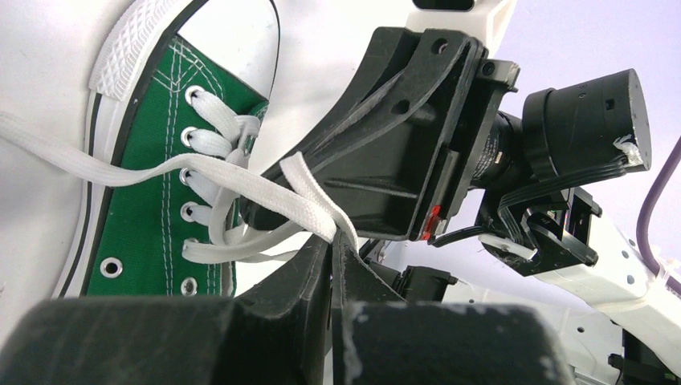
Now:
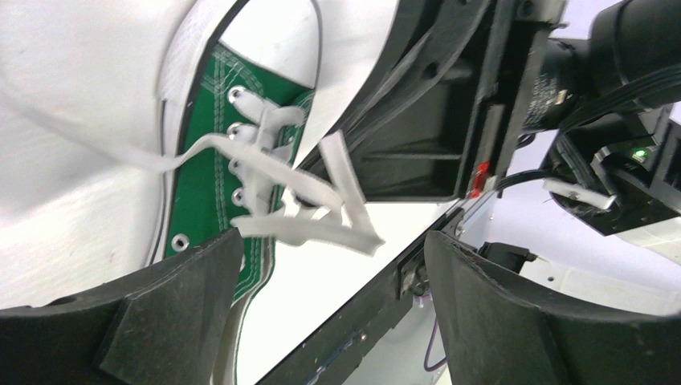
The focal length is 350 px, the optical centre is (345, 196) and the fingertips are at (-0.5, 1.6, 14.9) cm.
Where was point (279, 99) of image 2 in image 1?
[238, 106]
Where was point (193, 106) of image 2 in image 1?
[139, 103]
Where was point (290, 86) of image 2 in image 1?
[248, 94]
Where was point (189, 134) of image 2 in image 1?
[132, 136]
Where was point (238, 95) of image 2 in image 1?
[196, 95]
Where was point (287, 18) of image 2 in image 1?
[250, 22]
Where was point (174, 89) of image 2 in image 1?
[117, 80]
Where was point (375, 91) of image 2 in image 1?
[344, 118]
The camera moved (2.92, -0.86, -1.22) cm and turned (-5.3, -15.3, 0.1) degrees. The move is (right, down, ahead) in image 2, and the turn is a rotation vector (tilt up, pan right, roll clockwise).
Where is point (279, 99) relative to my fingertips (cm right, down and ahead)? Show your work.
Same point in image 1: (238, 106)
Lens distortion: small
Without the rotation = (238, 106) rotated by (5.3, 15.3, -0.1) degrees = (333, 75)
Parallax in x = 333 - 279 = 54 px
Pixels from centre = 333 - 345 = -12 px
Depth = (focal length × move right - pixels from centre × move ahead) / parallax = (350 × 2.92 - (-12) × (-1.22)) / 54 = (1022 - 14.64) / 54 = 1007.36 / 54 = 18.7 cm
Right of the camera = (x - centre x) × depth / focal length = (279 - 345) × 18.7 / 350 = -3.5 cm
Down from the camera = (y - centre y) × depth / focal length = (99 - 196) × 18.7 / 350 = -5.2 cm
From the fingertips = (right, down, depth) - fingertips = (-3.5, -5.2, 18.7) - (-0.5, 1.6, 14.9) = (-3.0, -6.8, 3.8) cm
If I closed now, would that point be between the fingertips? no
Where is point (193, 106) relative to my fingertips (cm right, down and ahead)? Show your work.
Same point in image 1: (139, 103)
Lens distortion: small
Without the rotation = (139, 103) rotated by (5.3, 15.3, -0.1) degrees = (246, 80)
Parallax in x = 246 - 193 = 53 px
Pixels from centre = 246 - 345 = -99 px
Depth = (focal length × move right - pixels from centre × move ahead) / parallax = (350 × 2.92 - (-99) × (-1.22)) / 53 = (1022 - 120.78) / 53 = 901.22 / 53 = 17.0 cm
Right of the camera = (x - centre x) × depth / focal length = (193 - 345) × 17.0 / 350 = -7.4 cm
Down from the camera = (y - centre y) × depth / focal length = (106 - 196) × 17.0 / 350 = -4.4 cm
From the fingertips = (right, down, depth) - fingertips = (-7.4, -4.4, 17.0) - (-0.5, 1.6, 14.9) = (-6.9, -6.0, 2.1) cm
If I closed now, would that point be between the fingertips? no
